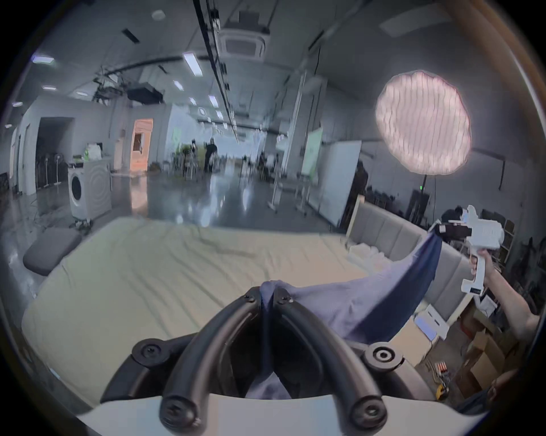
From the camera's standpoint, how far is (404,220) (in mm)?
875

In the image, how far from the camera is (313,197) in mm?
4371

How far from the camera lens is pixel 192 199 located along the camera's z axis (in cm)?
325.0

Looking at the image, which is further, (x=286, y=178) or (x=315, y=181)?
(x=315, y=181)

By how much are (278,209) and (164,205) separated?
237.6cm

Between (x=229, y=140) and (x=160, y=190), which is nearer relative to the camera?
(x=160, y=190)

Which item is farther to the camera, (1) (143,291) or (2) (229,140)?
(2) (229,140)

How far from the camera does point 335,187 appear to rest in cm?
330.7

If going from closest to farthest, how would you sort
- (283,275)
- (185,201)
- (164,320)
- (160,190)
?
1. (164,320)
2. (283,275)
3. (185,201)
4. (160,190)

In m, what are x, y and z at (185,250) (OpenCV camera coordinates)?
(-0.453, 0.164, 0.746)

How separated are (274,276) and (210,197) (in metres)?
3.356

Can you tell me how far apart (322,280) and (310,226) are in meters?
2.269

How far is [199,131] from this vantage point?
5894mm

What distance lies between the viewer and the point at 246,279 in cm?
66.4

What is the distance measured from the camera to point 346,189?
115.06 inches

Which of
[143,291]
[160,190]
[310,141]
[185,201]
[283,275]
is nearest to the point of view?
[143,291]

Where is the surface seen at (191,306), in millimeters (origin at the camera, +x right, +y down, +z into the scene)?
(-277, 301, 454)

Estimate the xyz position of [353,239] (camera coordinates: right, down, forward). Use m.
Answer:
(0.718, 0.189, 1.336)

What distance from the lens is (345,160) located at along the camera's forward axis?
2985 mm

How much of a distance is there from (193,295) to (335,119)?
303.79 inches

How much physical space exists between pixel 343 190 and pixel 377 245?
220.5cm

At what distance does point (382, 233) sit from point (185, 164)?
21.551ft

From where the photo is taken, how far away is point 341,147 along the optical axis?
3.164m
